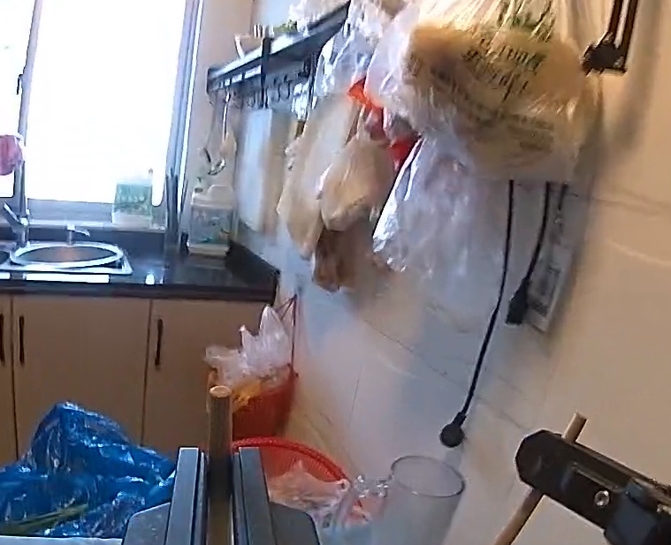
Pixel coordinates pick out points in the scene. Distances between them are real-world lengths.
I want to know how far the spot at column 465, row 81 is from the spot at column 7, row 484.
roughly 0.82m
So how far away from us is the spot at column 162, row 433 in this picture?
roughly 1.43m
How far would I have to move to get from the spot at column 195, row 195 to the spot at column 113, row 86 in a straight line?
roughly 0.53m
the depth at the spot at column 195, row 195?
roughly 1.75m
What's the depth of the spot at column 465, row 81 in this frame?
roughly 0.53m
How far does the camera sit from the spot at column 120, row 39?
roughly 1.73m
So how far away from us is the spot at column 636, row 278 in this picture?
roughly 0.53m
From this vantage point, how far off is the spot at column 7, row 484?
roughly 0.67m
